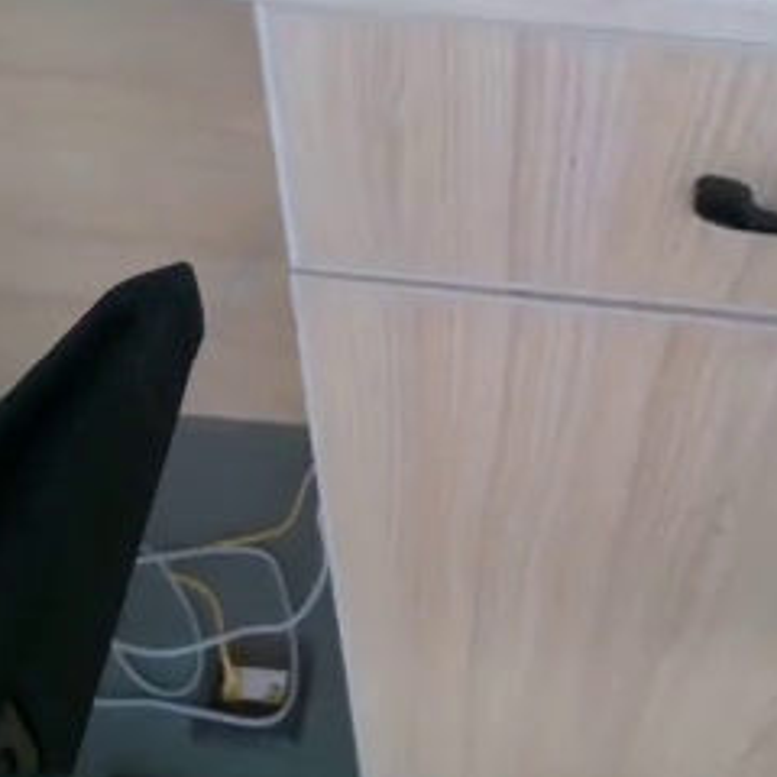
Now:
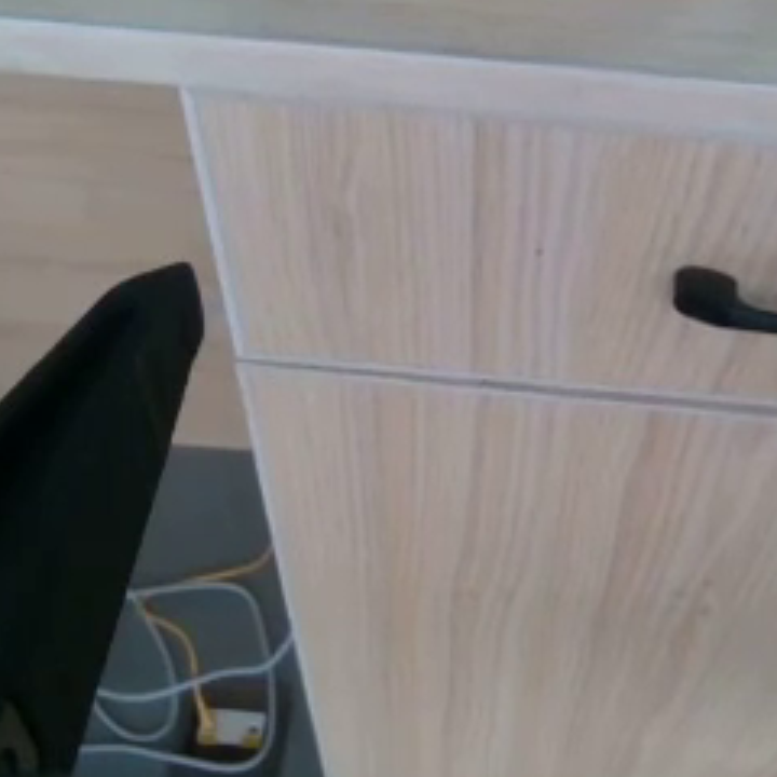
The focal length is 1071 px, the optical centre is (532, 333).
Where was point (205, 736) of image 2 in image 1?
[230, 692]
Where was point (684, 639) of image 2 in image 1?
[699, 560]
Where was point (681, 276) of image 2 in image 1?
[701, 185]
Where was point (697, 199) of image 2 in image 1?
[717, 111]
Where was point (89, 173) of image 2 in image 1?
[125, 144]
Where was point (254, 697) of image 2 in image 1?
[276, 655]
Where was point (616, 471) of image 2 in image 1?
[638, 384]
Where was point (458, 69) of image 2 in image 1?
out of view
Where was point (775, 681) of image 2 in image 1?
out of view
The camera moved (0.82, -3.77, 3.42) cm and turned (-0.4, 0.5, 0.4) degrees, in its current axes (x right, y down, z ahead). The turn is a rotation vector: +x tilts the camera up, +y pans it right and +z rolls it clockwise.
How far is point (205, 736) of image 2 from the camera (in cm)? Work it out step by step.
In image 1: (230, 692)
Lens distortion: small
With the camera's turn undone = (230, 692) rotated by (0.4, -0.5, -0.4) degrees = (223, 687)
Shift in y = 687 - 736 = -49 px
Pixels from centre = 687 - 333 = 354 px
Depth = (focal length · move down - pixels from centre · move ahead) / shift = (1071 · (-3.77) - 354 · 3.42) / (-49) = (-4037.67 - 1210.68) / (-49) = -5248.35 / (-49) = 107.1 cm
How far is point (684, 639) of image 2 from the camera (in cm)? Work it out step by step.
In image 1: (699, 560)
Lens distortion: small
With the camera's turn undone = (699, 560) rotated by (0.4, -0.5, -0.4) degrees = (691, 551)
Shift in y = 551 - 639 = -88 px
Pixels from centre = 551 - 333 = 218 px
Depth = (focal length · move down - pixels from centre · move ahead) / shift = (1071 · (-3.77) - 218 · 3.42) / (-88) = (-4037.67 - 745.56) / (-88) = -4783.23 / (-88) = 54.4 cm
